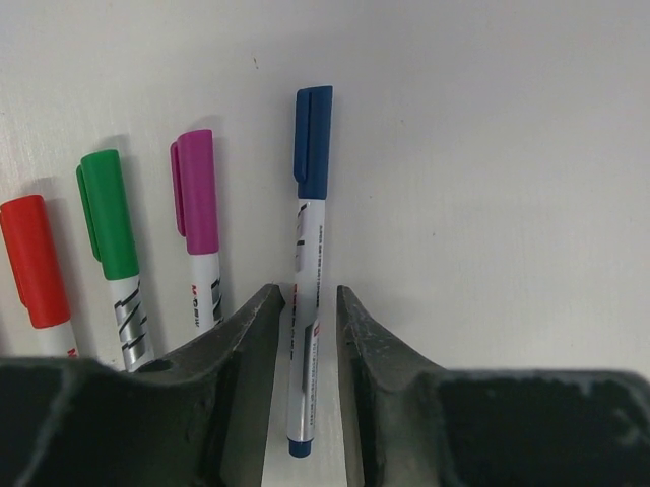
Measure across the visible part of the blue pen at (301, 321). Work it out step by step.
Actual size ≈ 14.0 cm
Endpoints: (295, 458), (314, 87)
Size in the image = √((314 - 295)² + (458 - 87)²) = 371 px
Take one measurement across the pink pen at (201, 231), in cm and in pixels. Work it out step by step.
Actual size ≈ 1.3 cm
Endpoints: (180, 233), (219, 230)
Size in the image = √((219 - 180)² + (233 - 230)²) = 39 px
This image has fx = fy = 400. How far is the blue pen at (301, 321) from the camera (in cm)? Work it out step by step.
Distance from the camera = focal length × actual size / size in the image = 400 × 14.0 / 371 = 15.1 cm
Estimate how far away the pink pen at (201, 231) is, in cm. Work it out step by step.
Distance from the camera = focal length × actual size / size in the image = 400 × 1.3 / 39 = 13.3 cm
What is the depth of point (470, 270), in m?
0.171
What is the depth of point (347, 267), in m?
0.158
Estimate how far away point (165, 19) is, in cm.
13.4
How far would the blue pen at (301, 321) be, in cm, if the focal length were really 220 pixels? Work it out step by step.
Distance from the camera = focal length × actual size / size in the image = 220 × 14.0 / 371 = 8.3 cm
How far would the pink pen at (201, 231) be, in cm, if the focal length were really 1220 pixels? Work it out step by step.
Distance from the camera = focal length × actual size / size in the image = 1220 × 1.3 / 39 = 40.7 cm
